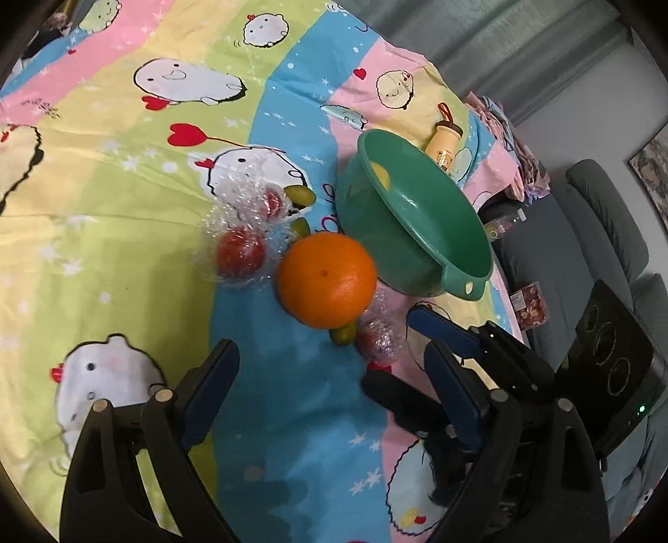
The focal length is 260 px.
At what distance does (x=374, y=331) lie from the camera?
181 mm

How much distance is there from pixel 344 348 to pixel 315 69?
1.491ft

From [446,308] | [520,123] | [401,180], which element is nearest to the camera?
[446,308]

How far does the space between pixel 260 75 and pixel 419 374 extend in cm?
50.0

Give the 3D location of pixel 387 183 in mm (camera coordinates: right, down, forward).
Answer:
(57, -98, 264)

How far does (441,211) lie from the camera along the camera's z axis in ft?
1.11

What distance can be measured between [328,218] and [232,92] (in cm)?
22.8

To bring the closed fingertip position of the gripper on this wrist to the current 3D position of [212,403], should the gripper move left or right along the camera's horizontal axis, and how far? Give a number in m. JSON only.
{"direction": "left", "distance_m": 0.045}

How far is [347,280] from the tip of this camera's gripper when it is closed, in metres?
0.04

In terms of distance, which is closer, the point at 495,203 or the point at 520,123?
the point at 495,203

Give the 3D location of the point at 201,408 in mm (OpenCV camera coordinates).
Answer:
(-46, 46, 70)

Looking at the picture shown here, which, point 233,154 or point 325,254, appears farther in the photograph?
point 233,154

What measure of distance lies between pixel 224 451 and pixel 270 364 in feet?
0.20

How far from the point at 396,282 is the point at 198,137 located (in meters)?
0.24

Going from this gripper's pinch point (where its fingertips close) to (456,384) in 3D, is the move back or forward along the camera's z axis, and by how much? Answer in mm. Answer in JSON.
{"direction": "back", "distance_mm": 52}

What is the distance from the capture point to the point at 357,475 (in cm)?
13.3

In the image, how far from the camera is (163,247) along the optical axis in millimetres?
137

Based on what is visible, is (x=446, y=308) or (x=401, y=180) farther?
(x=401, y=180)

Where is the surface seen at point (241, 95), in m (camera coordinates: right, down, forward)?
(-0.126, -0.238, 0.266)

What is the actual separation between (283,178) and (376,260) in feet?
0.39

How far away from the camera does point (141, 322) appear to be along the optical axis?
0.11 metres

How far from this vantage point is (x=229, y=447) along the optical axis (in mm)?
105

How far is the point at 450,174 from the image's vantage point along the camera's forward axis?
597 mm

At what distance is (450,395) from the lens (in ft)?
0.26

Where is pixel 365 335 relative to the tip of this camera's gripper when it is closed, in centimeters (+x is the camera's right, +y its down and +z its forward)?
(2.2, 1.0, 5.1)

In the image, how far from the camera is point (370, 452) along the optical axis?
5.82 inches

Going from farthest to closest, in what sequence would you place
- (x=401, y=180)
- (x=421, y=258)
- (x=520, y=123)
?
(x=520, y=123) > (x=401, y=180) > (x=421, y=258)
